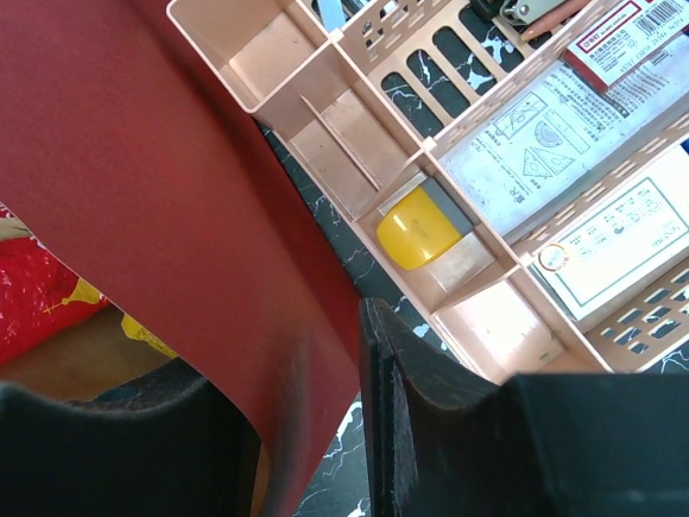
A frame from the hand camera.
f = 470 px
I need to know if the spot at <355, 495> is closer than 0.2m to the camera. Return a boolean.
False
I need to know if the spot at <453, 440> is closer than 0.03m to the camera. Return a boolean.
False
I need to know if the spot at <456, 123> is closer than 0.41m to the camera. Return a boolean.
True
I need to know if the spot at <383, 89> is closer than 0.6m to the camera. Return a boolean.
True
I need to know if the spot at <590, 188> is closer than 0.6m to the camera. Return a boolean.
True
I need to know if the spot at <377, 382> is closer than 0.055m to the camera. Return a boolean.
False
